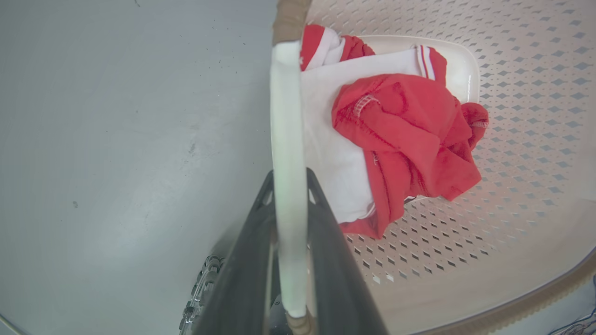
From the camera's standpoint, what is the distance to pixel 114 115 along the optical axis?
0.225m

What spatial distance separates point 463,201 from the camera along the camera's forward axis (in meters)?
0.238

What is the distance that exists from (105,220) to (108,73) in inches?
5.96

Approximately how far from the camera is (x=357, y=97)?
0.171 metres

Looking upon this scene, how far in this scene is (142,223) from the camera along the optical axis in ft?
0.777

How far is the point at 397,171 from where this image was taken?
0.186 m

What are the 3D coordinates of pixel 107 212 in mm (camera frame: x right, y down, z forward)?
(-196, 54, 231)

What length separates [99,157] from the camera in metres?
0.230

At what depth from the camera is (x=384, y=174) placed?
0.185 metres

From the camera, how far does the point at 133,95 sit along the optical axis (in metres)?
0.225

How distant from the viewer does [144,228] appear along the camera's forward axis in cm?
23.8

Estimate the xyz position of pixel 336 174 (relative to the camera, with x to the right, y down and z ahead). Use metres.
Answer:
(0.033, 0.011, 0.190)

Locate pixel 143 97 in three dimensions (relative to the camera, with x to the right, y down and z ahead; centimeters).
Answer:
(-15.4, -6.4, 22.7)
